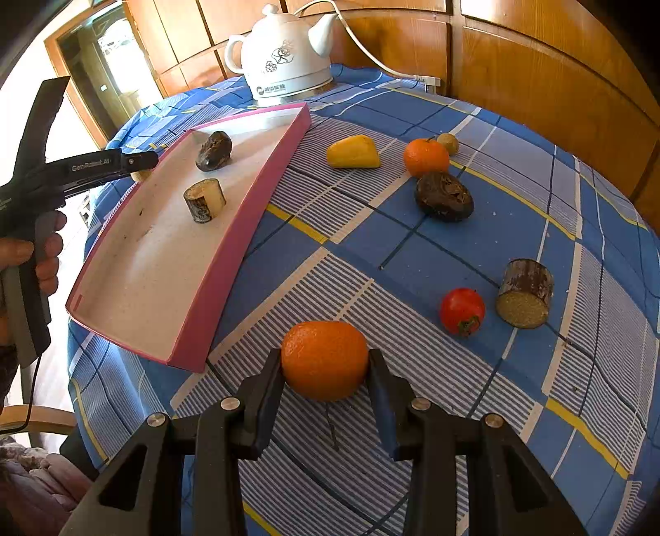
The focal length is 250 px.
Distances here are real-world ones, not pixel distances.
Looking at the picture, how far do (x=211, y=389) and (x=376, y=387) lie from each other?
0.096 metres

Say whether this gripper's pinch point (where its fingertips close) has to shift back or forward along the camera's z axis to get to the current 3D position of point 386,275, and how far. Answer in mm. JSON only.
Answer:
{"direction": "forward", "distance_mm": 24}

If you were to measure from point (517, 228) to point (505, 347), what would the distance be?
10.4 centimetres

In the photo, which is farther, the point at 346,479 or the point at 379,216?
the point at 379,216

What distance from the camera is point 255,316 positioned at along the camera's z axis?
0.487ft

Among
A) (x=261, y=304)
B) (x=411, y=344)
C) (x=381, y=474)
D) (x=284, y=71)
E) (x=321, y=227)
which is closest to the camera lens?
(x=381, y=474)

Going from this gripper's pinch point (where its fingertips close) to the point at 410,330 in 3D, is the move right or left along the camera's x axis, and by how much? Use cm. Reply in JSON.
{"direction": "right", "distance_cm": 4.6}

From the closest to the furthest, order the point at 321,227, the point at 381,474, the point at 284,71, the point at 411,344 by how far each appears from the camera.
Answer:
the point at 381,474
the point at 411,344
the point at 321,227
the point at 284,71

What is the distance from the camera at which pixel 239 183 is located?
216 mm

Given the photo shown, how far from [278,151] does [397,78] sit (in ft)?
1.204

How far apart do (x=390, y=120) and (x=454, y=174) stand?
0.392ft

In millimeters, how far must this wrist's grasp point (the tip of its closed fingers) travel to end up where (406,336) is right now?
45

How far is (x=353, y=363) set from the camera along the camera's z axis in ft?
0.340

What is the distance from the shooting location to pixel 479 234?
0.525ft

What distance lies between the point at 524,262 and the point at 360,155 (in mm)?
150

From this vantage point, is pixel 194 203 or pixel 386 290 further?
pixel 194 203

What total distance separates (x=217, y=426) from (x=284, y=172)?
211mm

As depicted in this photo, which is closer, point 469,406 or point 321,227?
point 469,406

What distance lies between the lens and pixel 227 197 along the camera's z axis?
209 mm

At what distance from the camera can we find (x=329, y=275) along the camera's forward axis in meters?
0.157

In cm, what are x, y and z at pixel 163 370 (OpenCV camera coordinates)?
(-10.9, 5.6, 14.0)

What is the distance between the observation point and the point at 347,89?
33.4 centimetres

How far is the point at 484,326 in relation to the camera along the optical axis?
0.420 feet

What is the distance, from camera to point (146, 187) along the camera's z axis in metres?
0.237

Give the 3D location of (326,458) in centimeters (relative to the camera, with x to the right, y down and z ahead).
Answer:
(0.1, 8.5, 10.5)

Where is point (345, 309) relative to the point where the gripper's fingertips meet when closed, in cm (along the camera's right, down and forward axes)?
(1.1, -2.4, 1.6)

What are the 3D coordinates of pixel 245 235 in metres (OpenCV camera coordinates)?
(-0.055, -0.036, 0.167)
